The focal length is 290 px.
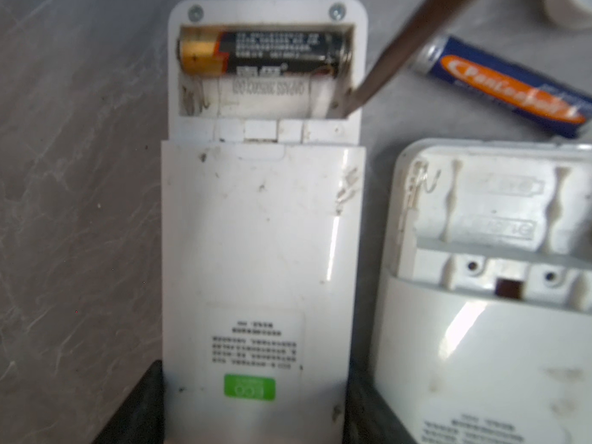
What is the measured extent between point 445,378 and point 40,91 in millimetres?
172

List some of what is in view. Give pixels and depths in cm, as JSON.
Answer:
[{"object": "remote control", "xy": [261, 234], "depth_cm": 7.8}]

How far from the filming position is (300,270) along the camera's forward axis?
0.262ft

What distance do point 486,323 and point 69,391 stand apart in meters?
0.171

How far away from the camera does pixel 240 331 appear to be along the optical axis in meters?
0.081

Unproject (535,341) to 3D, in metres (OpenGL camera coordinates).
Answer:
(0.056, -0.026, -0.079)

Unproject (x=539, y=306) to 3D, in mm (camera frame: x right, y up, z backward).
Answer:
(56, -18, -78)

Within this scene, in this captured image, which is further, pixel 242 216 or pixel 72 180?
pixel 72 180

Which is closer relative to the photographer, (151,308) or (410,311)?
(410,311)

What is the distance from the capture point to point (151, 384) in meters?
0.074

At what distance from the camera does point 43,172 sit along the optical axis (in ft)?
0.362

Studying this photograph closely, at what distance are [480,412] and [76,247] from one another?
0.149 m

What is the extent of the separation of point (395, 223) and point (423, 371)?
3.7cm

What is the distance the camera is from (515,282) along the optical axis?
0.264ft

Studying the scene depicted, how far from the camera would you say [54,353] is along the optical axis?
0.125 meters

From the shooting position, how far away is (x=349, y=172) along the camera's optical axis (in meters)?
0.078

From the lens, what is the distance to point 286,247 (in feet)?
0.258
